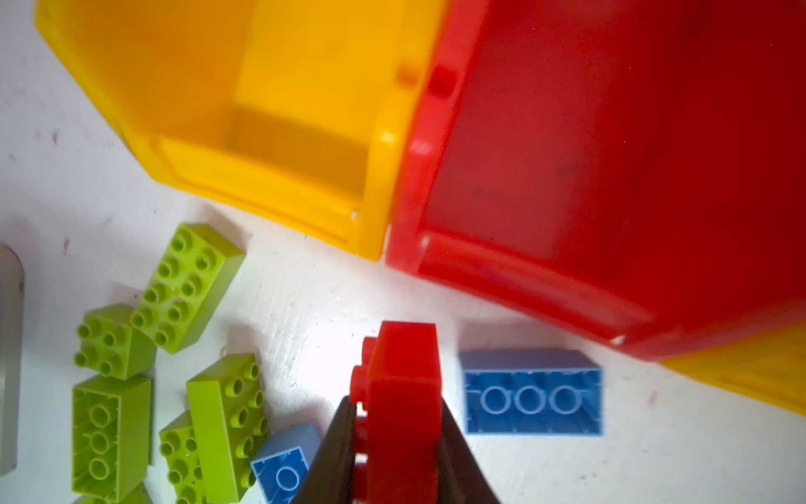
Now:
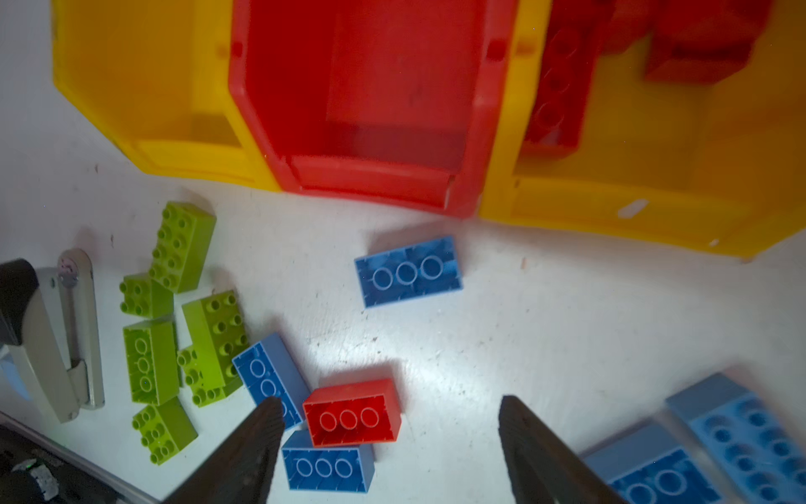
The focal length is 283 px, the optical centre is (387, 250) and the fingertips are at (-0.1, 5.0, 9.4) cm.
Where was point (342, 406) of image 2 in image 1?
out of view
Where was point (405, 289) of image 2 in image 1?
[524, 419]
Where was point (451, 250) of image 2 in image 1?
[598, 386]
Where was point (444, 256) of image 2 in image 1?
[586, 390]
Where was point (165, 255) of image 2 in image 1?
[164, 299]
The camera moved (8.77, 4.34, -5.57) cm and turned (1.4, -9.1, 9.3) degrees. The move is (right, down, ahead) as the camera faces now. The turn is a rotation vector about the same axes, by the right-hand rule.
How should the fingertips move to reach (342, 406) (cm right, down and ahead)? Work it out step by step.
Same point in image 1: out of view, so can't triangulate
Estimated depth ≈ 20.1 cm
Right of the camera ≈ -3.2 cm
Down from the camera ≈ 10.4 cm
Offset = (right, down, depth) - fingertips = (-3.2, 10.4, 20.1) - (-0.1, 5.0, 9.4) = (-3.1, 5.4, 10.7) cm
Between the fingers? no
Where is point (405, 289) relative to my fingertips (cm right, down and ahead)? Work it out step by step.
Same point in image 1: (524, 419)
Lens distortion: small
Without the rotation = (524, 419) rotated by (-1.4, 9.1, -9.3) degrees = (618, 416)
Shift in x = 618 - 405 = 213 px
Pixels from centre = 618 - 387 = 231 px
Depth = (focal length × move right - pixels from centre × move ahead) / shift = (283 × 8.77 - 231 × (-5.57)) / 213 = (2481.91 - (-1286.67)) / 213 = 3768.58 / 213 = 17.7 cm
Right of the camera = (x - centre x) × depth / focal length = (405 - 387) × 17.7 / 283 = 1.1 cm
Down from the camera = (y - centre y) × depth / focal length = (289 - 250) × 17.7 / 283 = 2.4 cm
Offset = (right, down, depth) - fingertips = (1.1, 2.4, 17.7) - (-0.1, 5.0, 9.4) = (1.2, -2.6, 8.3) cm
Between the fingers? no
